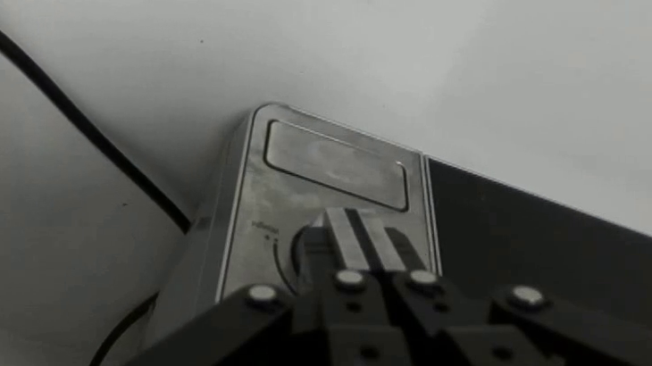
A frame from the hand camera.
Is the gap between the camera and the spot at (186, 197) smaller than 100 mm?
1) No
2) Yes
1) No
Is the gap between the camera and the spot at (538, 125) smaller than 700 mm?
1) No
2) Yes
2) Yes
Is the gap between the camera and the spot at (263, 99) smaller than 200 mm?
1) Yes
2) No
2) No
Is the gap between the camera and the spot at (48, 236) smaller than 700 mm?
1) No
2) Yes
2) Yes
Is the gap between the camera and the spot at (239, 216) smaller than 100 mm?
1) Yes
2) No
2) No
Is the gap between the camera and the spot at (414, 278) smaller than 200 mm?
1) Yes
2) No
1) Yes
